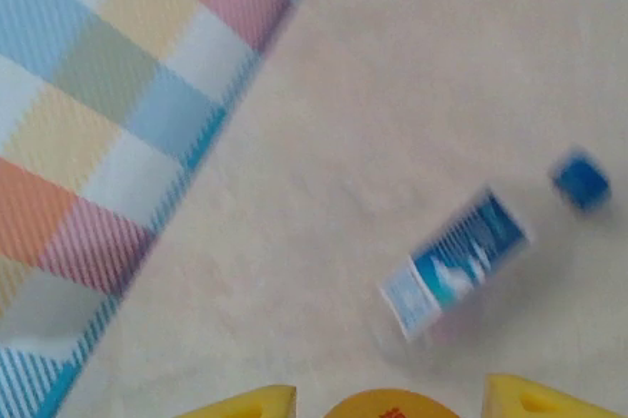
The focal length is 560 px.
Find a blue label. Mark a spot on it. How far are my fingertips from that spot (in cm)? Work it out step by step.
Where the fingertips would meet: at (389, 411), depth ≈ 9.3 cm
Blue label: at (484, 234), depth ≈ 31.2 cm
Forward = object depth − fingertip depth = 31.2 − 9.3 = 21.9 cm
Right of the fingertips ≈ 5.6 cm
Down from the fingertips ≈ -1.6 cm
Distance = √(forward² + right² + down²) = √(21.9² + 5.6² + (-1.6)²) = 22.7 cm
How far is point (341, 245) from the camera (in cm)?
45.1
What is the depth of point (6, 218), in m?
0.56
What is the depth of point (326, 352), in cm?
41.1
